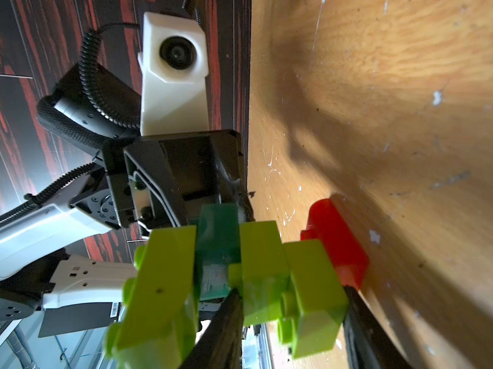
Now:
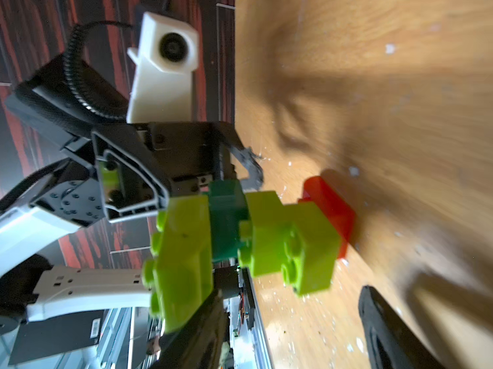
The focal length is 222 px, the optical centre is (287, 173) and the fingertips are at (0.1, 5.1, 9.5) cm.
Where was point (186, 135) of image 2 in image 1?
[188, 149]
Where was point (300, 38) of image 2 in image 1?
[315, 47]
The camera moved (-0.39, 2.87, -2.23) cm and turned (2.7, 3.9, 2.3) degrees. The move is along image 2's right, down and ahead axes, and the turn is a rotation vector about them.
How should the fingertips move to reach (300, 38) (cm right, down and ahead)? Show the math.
Same point in image 1: (315, 47)
Lens distortion: small
With the camera's turn undone = (315, 47) rotated by (-2.7, -3.9, -2.3) degrees = (295, 60)
Disparity in y = 60 - 38 = 22 px
Pixels from centre = 60 - 173 = -113 px
Depth = (focal length * move down - pixels from centre * move ahead) / disparity = (222 * 2.87 - (-113) * (-2.23)) / 22 = (637.14 - 251.99) / 22 = 385.15 / 22 = 17.5 cm
Right of the camera: about 1.0 cm
Down from the camera: about -10.0 cm
From the fingertips = (right, down, depth) - fingertips = (1.0, -10.0, 17.5) - (0.1, 5.1, 9.5) = (0.9, -15.1, 8.0) cm
Would the fingertips close on that exact spot? no
